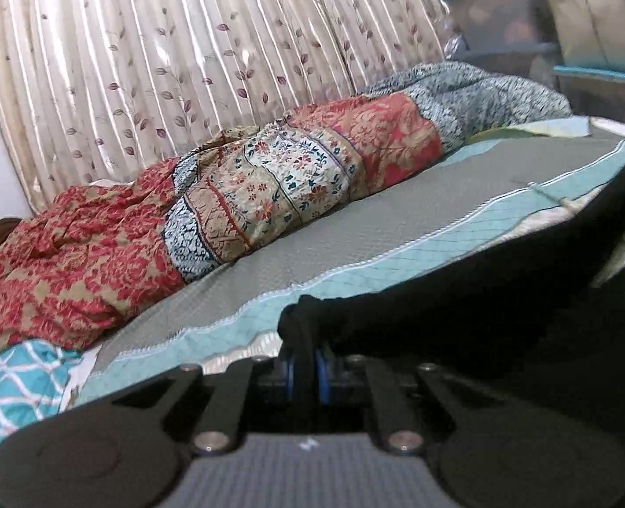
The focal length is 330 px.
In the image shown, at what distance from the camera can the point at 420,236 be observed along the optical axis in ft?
1.581

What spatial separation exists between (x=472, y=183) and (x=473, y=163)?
0.358ft

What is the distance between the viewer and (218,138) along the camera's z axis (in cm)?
85.0

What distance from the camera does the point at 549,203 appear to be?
0.403 meters

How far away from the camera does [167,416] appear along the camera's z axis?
65mm

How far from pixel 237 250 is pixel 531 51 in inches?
43.96

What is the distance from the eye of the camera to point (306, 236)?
23.96 inches

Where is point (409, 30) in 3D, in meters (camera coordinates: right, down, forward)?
(0.425, -0.980, 1.141)

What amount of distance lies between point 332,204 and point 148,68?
0.932m

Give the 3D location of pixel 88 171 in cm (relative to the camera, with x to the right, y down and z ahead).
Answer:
(-87.9, -33.5, 104.5)

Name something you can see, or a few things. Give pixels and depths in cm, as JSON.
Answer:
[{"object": "curtain", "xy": [168, 74], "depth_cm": 99.3}, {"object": "bed", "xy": [388, 237], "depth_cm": 51.3}, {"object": "patchwork blanket", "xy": [256, 193], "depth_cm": 61.6}]

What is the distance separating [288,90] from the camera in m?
1.155

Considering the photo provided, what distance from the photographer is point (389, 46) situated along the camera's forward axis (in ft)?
3.826

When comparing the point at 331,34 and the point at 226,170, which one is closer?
the point at 226,170

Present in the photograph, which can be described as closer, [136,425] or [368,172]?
[136,425]

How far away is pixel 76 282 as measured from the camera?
59.1 cm

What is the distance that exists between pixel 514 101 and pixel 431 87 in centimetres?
23.3

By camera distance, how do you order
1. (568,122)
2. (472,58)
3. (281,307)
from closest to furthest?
(281,307) < (568,122) < (472,58)
